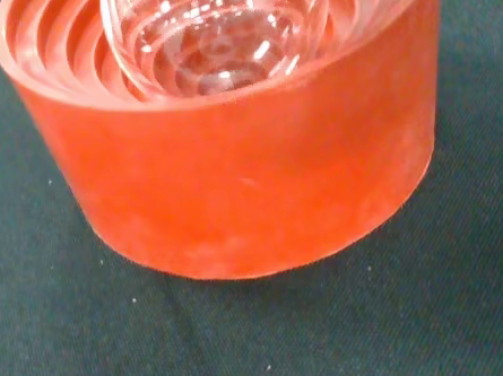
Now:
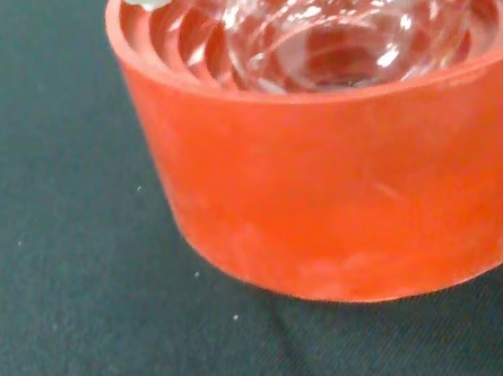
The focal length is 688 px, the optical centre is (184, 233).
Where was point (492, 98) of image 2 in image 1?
[324, 97]
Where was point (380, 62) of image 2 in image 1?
[254, 54]
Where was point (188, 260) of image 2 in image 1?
[93, 248]
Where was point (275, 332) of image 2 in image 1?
[169, 311]
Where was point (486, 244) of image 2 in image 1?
[346, 220]
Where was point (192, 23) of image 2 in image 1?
[78, 26]
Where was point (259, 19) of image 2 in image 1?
[136, 23]
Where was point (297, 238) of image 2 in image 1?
[178, 227]
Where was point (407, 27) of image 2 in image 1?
[274, 21]
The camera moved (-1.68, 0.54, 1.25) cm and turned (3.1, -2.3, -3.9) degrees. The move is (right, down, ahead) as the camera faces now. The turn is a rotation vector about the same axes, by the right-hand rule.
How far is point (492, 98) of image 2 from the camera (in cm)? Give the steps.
In image 1: (324, 97)
Lens distortion: small
Without the rotation = (324, 97) rotated by (-3.1, 2.3, 3.9) degrees = (359, 145)
Disparity in x = 359 - 492 = -133 px
Pixels from centre = 359 - 184 = 175 px
Depth = (focal length · move right - pixels from centre · move ahead) / disparity = (688 · (-1.68) - 175 · 1.25) / (-133) = (-1155.84 - 218.75) / (-133) = -1374.59 / (-133) = 10.3 cm
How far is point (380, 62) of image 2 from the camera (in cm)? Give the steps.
In image 1: (254, 54)
Lens distortion: small
Without the rotation = (254, 54) rotated by (-3.1, 2.3, 3.9) degrees = (292, 98)
Disparity in x = 292 - 380 = -88 px
Pixels from centre = 292 - 184 = 108 px
Depth = (focal length · move right - pixels from centre · move ahead) / disparity = (688 · (-1.68) - 108 · 1.25) / (-88) = (-1155.84 - 135) / (-88) = -1290.84 / (-88) = 14.7 cm
